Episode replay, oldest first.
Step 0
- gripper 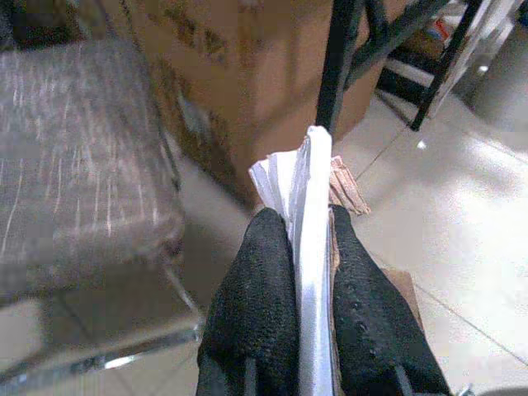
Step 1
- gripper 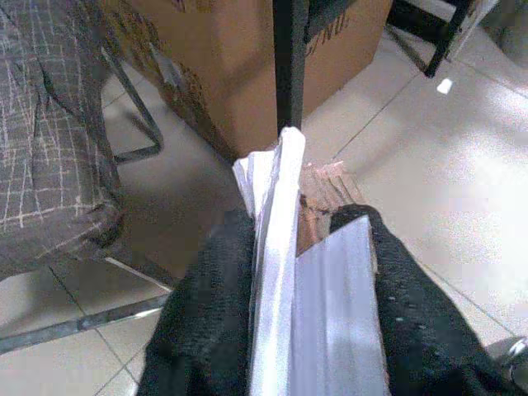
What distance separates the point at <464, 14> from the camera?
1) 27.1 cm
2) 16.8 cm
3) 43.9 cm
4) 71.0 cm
4) 71.0 cm
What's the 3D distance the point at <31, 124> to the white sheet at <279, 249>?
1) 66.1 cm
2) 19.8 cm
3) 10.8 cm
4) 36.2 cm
4) 36.2 cm
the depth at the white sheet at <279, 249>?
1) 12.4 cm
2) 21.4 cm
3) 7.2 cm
3) 7.2 cm
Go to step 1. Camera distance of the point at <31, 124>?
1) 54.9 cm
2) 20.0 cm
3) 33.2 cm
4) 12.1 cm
3) 33.2 cm
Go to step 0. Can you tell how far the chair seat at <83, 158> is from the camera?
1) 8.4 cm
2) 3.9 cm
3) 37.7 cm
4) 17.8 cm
3) 37.7 cm
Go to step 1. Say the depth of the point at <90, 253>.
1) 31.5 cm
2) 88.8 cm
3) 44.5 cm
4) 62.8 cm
1) 31.5 cm
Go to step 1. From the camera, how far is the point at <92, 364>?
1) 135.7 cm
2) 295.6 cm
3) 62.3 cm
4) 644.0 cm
3) 62.3 cm
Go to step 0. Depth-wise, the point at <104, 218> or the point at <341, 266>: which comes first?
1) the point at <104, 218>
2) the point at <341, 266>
2) the point at <341, 266>
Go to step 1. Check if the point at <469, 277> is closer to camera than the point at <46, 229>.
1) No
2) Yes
1) No
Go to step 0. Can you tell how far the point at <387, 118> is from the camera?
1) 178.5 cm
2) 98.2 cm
2) 98.2 cm
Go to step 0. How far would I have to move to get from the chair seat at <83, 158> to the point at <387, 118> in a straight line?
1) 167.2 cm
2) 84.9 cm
2) 84.9 cm
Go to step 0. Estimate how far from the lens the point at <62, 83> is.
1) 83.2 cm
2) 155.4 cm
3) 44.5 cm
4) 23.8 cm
3) 44.5 cm
